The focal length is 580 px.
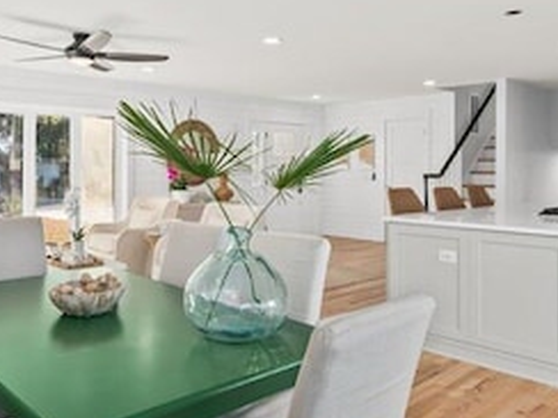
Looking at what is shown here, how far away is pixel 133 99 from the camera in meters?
7.14

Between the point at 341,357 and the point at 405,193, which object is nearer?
the point at 341,357

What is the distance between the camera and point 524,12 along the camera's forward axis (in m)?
4.07

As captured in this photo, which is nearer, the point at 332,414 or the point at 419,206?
the point at 332,414

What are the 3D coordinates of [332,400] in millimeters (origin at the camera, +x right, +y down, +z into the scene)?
(88, 333, 1059)

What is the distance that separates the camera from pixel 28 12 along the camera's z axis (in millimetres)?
3837

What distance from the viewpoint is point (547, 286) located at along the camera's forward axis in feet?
11.2

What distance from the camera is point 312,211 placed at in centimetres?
972

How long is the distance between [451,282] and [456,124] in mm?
5095

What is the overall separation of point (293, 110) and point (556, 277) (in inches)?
256

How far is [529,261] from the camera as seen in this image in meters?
3.46

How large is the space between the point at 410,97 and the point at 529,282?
574cm

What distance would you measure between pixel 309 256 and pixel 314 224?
780 cm

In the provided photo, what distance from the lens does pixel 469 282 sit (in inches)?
147

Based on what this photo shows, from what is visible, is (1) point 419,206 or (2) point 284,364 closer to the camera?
(2) point 284,364

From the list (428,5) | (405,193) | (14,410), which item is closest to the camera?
(14,410)

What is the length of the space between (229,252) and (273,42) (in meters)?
3.50

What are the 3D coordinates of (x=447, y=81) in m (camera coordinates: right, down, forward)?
(2.04, -1.61, 7.19)

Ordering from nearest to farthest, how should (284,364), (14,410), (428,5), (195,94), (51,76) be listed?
(14,410)
(284,364)
(428,5)
(51,76)
(195,94)

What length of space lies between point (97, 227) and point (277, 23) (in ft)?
9.70

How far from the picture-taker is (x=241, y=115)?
8700mm

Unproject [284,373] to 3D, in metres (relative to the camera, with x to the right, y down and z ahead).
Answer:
(0.01, 0.41, 1.50)

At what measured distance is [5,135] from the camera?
628 cm
